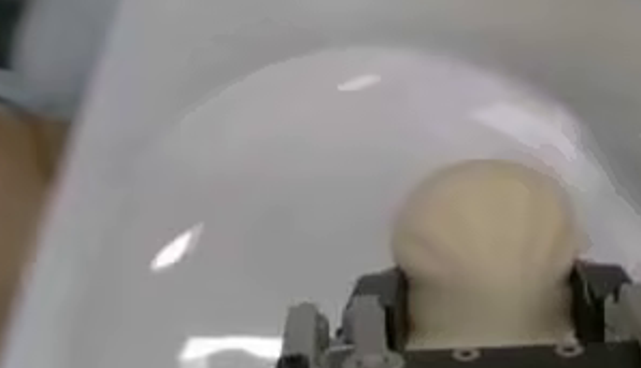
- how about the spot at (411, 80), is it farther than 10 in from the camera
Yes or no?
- yes
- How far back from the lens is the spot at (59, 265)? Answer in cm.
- 40.9 cm or so.
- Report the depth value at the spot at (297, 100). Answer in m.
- The depth is 0.387 m.
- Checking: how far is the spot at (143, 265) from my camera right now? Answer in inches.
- It's roughly 15.5 in from the lens.
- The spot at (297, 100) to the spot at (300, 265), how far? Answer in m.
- approx 0.089 m
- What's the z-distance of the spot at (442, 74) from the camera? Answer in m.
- Depth: 0.379 m.
